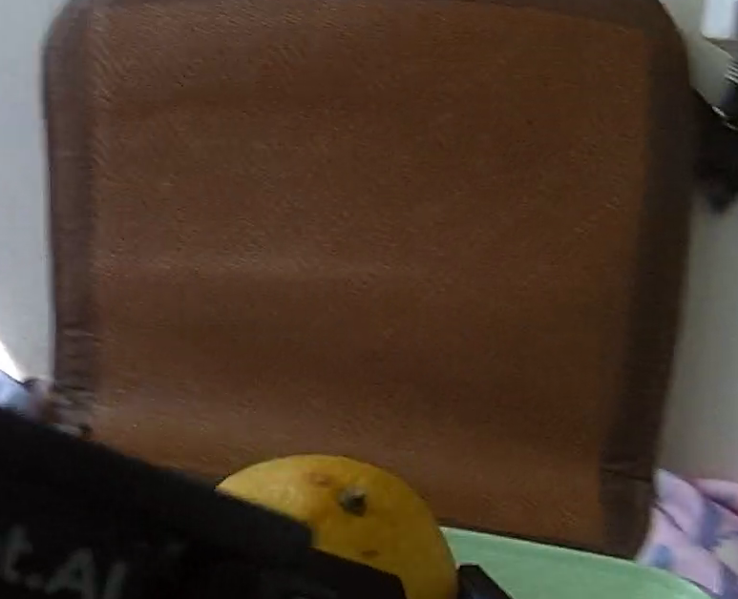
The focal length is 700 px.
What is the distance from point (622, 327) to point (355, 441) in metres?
0.171

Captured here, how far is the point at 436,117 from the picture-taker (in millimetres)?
384

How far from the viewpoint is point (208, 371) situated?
1.396 ft

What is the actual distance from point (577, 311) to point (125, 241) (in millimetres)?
272

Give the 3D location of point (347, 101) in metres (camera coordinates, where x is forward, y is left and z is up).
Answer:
(0.388, 0.011, 0.111)

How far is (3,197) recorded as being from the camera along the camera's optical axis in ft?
1.440

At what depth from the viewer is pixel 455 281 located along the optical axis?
0.399 meters

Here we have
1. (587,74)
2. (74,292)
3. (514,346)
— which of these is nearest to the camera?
(587,74)

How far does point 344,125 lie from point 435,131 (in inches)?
1.99

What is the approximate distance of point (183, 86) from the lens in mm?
397

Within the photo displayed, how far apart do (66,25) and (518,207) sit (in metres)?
0.295

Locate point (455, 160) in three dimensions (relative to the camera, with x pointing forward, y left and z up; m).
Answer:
(0.387, -0.048, 0.077)

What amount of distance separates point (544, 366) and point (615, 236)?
0.085m

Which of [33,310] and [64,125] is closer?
[64,125]

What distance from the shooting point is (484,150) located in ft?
1.259

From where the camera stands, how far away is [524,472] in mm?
408

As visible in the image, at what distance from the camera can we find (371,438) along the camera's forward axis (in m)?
0.417

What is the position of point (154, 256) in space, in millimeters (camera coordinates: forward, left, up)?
(422, 130, 29)

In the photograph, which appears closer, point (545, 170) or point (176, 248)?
point (545, 170)

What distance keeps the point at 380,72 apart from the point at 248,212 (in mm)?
111

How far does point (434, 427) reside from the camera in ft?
1.355

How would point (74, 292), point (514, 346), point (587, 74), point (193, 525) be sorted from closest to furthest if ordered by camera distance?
1. point (193, 525)
2. point (587, 74)
3. point (514, 346)
4. point (74, 292)

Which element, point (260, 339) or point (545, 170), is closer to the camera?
point (545, 170)
